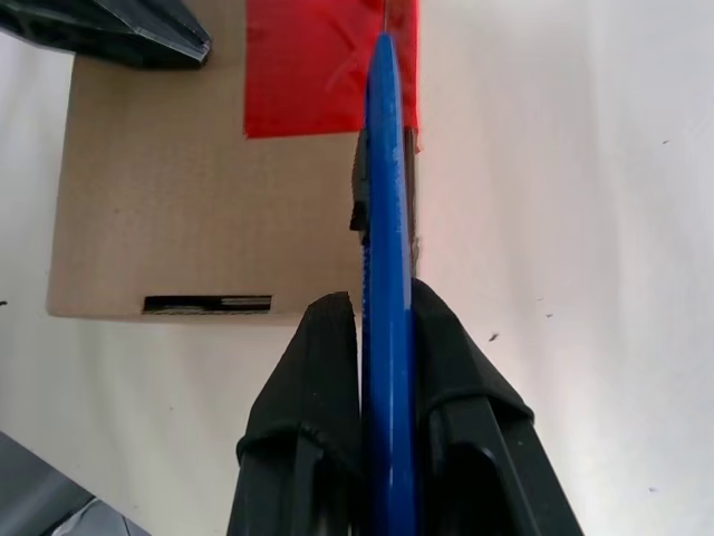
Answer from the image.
Find the distance between point 493,309 and the camera. Answer in metres. 0.180 m
From the camera's point of view, is point 273,394 or point 625,310 farther away? point 625,310
Please report the distance between the lens and point 181,405. Answer in metres. 0.189 m
